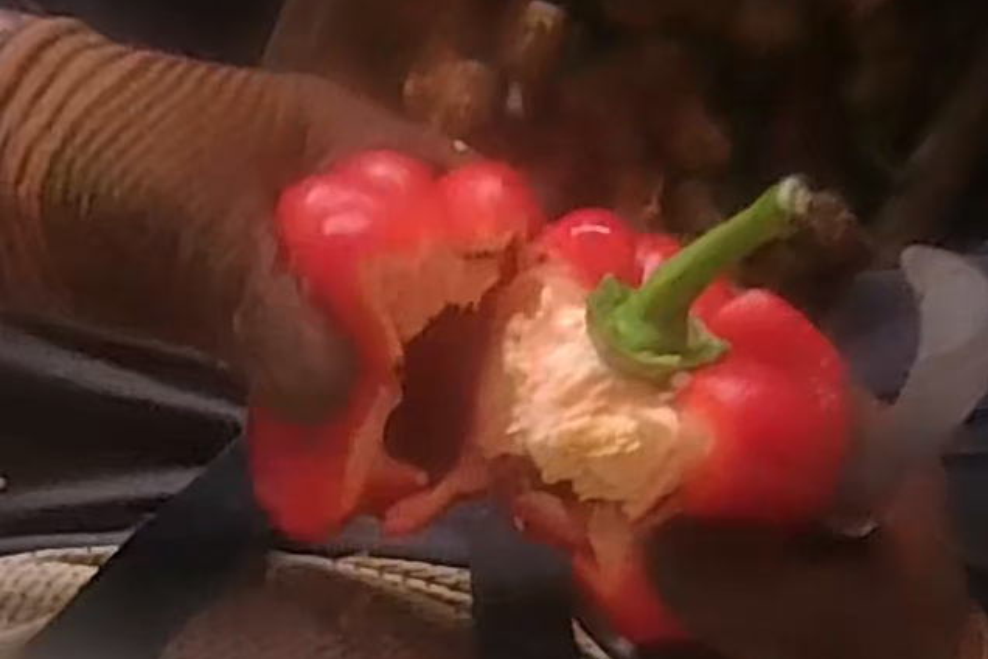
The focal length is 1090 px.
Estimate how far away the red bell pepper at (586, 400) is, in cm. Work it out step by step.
Edges: (249, 418), (851, 418)
Physical span ~ 14.2 cm
Apparent span = 851 - 249 = 602 px
Distance from the camera = focal length * physical span / apparent span = 1090 * 14.2 / 602 = 25.7 cm
